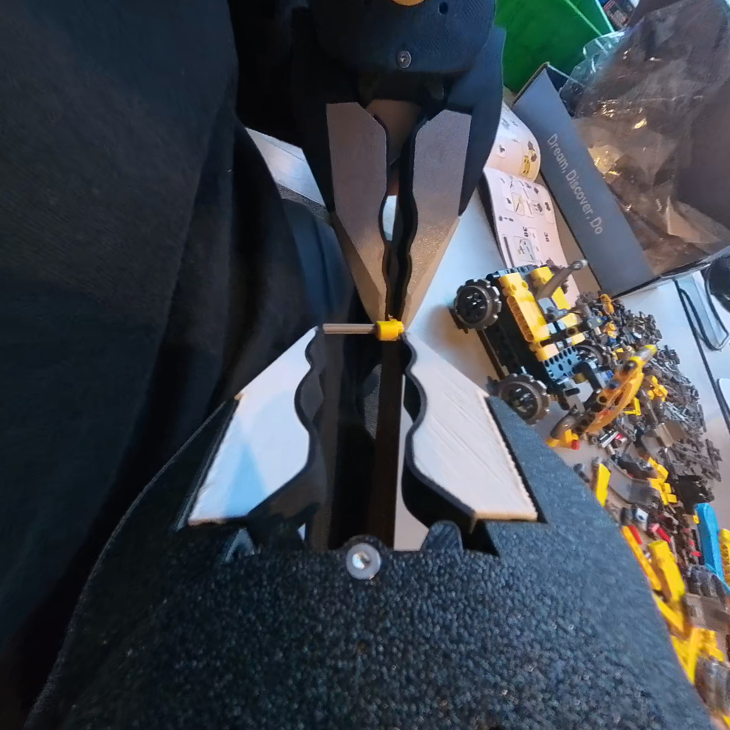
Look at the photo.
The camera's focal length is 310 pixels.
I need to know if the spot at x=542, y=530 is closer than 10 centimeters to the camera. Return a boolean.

true

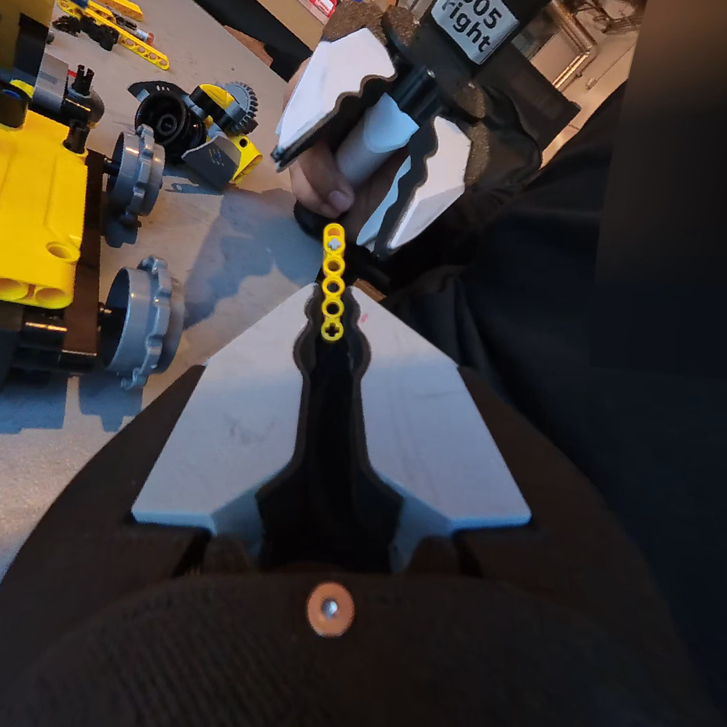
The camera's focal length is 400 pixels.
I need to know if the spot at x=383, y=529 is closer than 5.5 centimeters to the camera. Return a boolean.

false

